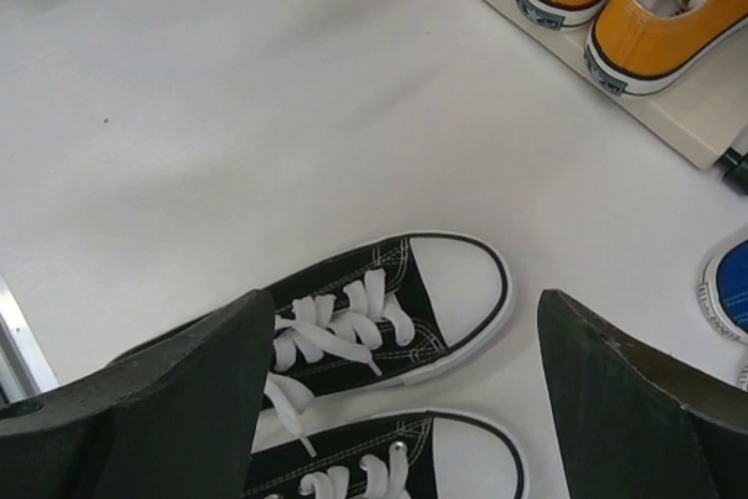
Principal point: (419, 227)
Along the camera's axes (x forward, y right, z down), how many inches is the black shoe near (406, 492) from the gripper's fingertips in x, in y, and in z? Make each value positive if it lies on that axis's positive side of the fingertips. (5.5, -0.1, 4.5)
